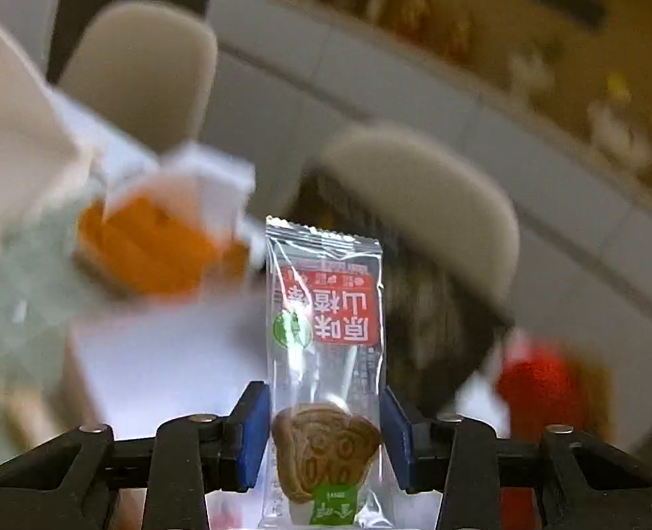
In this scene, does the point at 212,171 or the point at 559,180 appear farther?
the point at 559,180

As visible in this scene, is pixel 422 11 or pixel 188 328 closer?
pixel 188 328

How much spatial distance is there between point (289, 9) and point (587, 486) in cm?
132.7

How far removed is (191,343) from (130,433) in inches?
4.08

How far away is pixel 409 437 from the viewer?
0.350 ft

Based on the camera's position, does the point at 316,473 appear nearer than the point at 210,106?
Yes

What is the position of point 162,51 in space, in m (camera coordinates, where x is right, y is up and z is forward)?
(-0.350, 0.460, 0.973)

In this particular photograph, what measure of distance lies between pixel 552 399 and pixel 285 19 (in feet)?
3.88

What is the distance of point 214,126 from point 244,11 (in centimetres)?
34.5

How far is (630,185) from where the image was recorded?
0.93 meters

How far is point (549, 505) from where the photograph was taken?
74mm

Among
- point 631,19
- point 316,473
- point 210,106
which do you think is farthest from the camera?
point 210,106

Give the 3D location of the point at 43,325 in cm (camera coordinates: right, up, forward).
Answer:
(-24.5, -5.1, 38.5)

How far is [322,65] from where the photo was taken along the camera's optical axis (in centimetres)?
119.8

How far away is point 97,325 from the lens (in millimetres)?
337

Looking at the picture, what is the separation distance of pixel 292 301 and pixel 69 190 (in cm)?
49.8

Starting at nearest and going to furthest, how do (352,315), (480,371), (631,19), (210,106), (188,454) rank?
1. (188,454)
2. (352,315)
3. (480,371)
4. (631,19)
5. (210,106)

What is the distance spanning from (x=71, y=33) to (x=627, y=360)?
6.833 ft

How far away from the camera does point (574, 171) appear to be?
38.58 inches

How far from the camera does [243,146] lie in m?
1.37

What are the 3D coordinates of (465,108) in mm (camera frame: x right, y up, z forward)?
(314, 353, 1066)

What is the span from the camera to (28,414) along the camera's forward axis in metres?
0.30

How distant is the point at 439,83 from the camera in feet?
3.53
